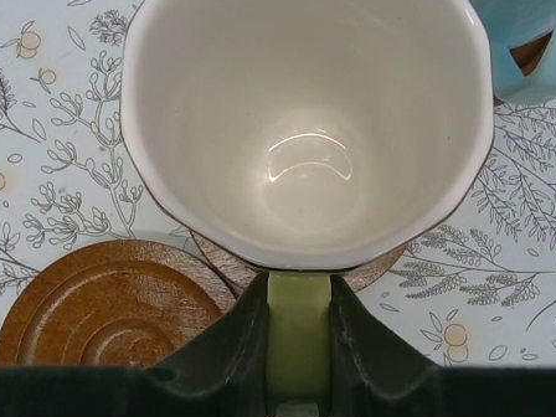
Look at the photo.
(1) What's the depth of pixel [411, 355] in this frame (metres)?
Solution: 0.083
(2) In terms of distance from the camera, by what margin does pixel [220, 313] exceed pixel [303, 226] (metres)?
Solution: 0.056
(3) How long would a straight line from pixel [220, 313] to pixel [536, 360] be (metres)?
Solution: 0.147
(4) Find out if pixel [360, 294] is farther than 0.5 m from the camera
Solution: No
(5) depth of pixel [536, 360]
Measure in metres.
Solution: 0.216
(6) does the camera sit more than 0.062 m from pixel [386, 111]
Solution: Yes
